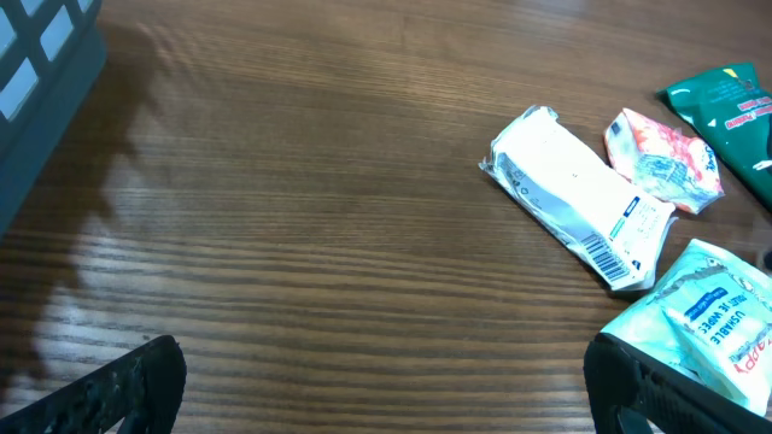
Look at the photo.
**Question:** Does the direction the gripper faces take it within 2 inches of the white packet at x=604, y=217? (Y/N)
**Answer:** N

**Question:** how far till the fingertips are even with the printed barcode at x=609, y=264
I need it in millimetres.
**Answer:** ~125 millimetres

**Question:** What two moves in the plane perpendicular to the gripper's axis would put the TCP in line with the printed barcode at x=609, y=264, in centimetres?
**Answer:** Right by 13.2 centimetres, down by 5.4 centimetres

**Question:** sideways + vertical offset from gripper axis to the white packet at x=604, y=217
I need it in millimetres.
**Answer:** Right by 132 millimetres, down by 32 millimetres

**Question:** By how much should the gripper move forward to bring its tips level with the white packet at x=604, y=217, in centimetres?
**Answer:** ~14.2 centimetres

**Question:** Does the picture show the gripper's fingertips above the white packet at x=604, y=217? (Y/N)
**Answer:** N

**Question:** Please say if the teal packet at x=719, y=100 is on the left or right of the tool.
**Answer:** Right

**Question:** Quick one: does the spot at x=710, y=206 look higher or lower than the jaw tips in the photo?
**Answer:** Higher

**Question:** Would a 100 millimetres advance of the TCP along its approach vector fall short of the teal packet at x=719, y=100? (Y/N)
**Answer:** Y

